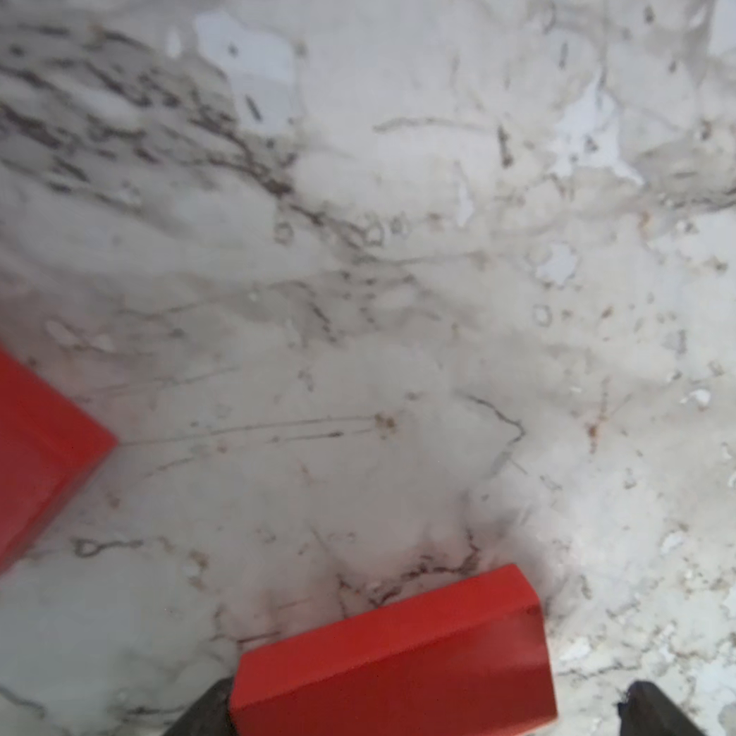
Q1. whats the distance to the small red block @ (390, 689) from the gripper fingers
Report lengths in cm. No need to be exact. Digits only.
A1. 1

